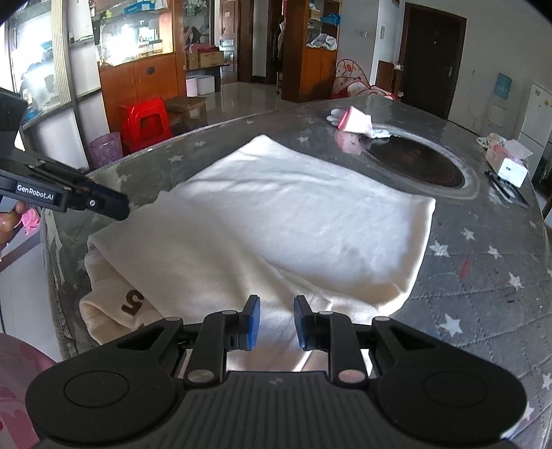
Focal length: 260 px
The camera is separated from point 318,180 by 32.1 centimetres.
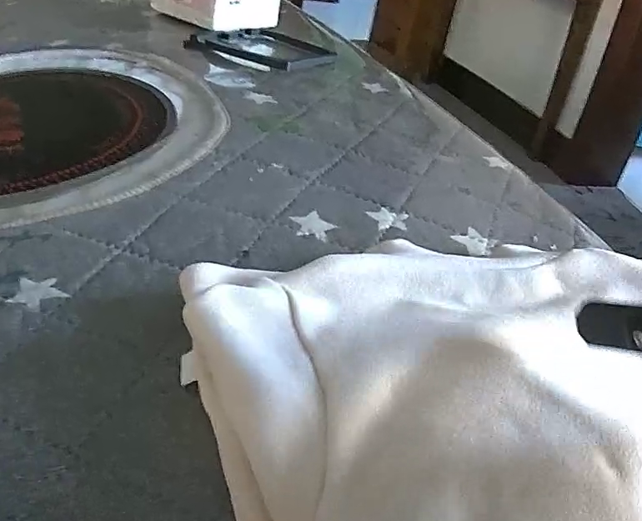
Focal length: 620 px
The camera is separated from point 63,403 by 20.1 centimetres.
